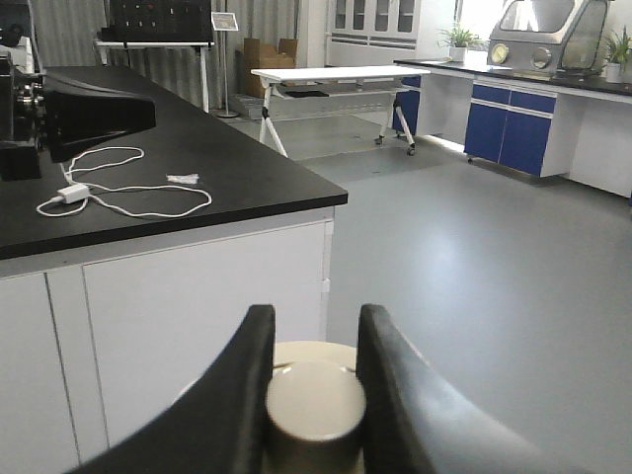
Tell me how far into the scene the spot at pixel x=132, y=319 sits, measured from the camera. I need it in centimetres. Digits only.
96.7
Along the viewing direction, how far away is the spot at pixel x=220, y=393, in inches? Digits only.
3.2
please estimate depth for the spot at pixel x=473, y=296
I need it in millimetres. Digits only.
2180
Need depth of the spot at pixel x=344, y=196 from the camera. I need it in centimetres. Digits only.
109.3
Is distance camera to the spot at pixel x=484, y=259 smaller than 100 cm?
No
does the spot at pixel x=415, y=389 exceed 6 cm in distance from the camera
Yes
